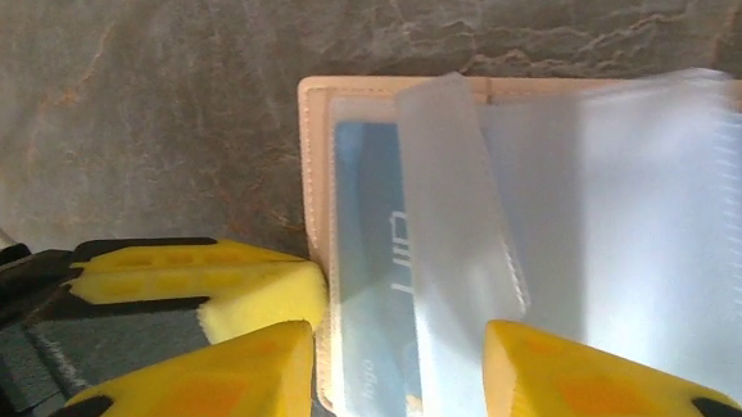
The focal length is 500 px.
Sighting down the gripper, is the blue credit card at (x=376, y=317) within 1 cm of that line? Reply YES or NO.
NO
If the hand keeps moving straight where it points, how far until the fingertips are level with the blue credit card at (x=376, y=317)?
3.3 cm
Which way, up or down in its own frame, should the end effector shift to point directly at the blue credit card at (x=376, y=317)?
down
